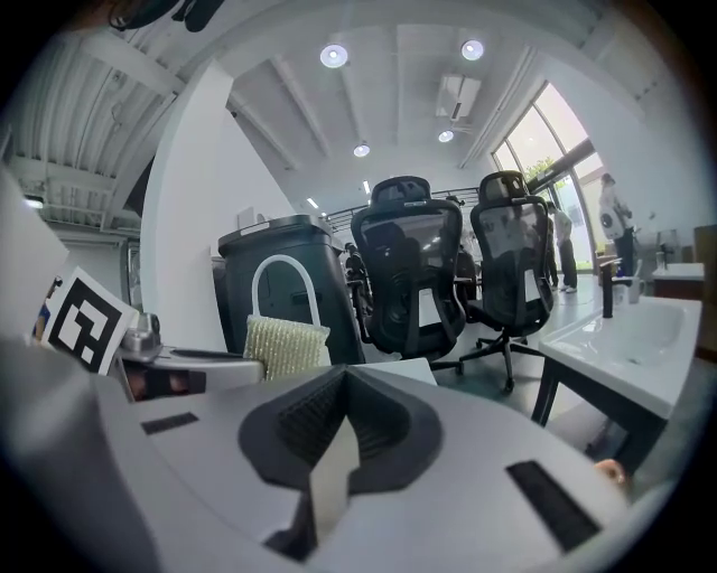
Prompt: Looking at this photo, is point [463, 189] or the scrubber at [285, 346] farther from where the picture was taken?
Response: point [463, 189]

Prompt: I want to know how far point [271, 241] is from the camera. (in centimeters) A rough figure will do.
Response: about 62 centimeters

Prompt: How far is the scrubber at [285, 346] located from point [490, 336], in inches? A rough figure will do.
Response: about 69 inches

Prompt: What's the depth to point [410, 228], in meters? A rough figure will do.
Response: about 0.66 meters

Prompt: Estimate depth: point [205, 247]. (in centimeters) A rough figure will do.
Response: about 55 centimeters

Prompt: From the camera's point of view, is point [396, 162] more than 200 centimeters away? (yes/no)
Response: yes

